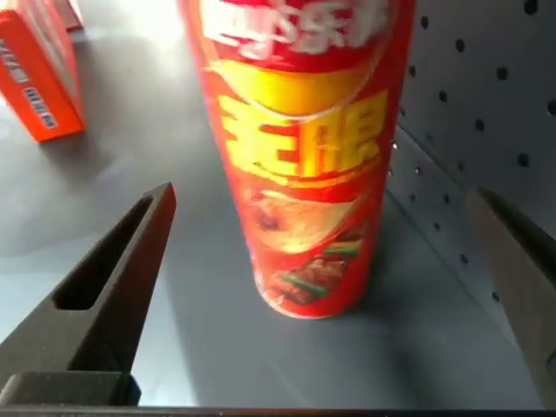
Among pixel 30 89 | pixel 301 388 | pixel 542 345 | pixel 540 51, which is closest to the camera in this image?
pixel 542 345

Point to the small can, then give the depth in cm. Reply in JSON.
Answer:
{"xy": [304, 151], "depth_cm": 11.6}

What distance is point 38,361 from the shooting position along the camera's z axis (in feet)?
0.221

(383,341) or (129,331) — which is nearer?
(129,331)

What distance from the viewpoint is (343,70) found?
3.77 inches

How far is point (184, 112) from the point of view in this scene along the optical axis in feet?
1.104

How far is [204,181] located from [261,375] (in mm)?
145

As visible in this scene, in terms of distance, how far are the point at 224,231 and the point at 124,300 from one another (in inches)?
6.56

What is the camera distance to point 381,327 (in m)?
0.204

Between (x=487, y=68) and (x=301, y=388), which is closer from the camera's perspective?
(x=487, y=68)

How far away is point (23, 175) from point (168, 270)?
159 mm

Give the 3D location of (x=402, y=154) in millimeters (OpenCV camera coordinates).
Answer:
(76, -33, 230)

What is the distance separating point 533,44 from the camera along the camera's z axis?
4.96 inches

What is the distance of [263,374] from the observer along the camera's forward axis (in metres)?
0.196

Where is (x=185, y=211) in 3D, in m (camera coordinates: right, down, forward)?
(-0.064, 0.002, 0.267)

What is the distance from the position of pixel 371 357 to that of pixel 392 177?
4.56 inches

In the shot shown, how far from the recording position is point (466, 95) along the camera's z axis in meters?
0.164

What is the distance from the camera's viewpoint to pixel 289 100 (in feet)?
0.334
